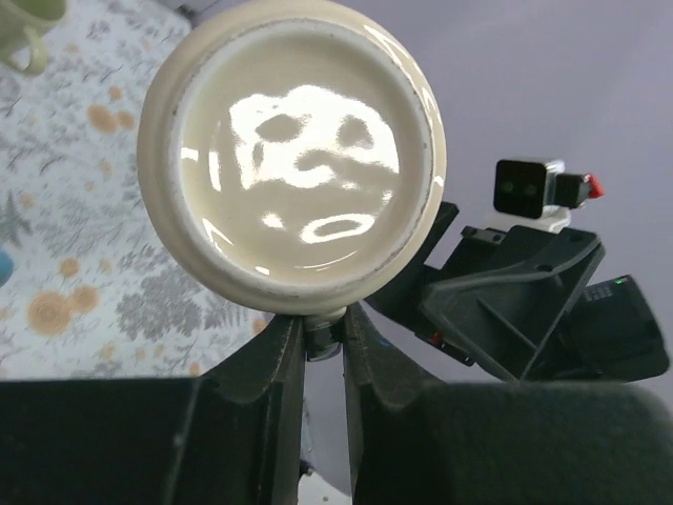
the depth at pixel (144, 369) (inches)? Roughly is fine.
I'd say 20 inches.
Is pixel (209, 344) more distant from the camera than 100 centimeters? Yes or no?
no
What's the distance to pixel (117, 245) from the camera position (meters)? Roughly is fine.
It's about 0.52 meters away.
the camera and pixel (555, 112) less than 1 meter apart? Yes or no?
yes
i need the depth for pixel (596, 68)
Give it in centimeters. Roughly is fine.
Pixel (596, 68) sits about 56 centimeters away.
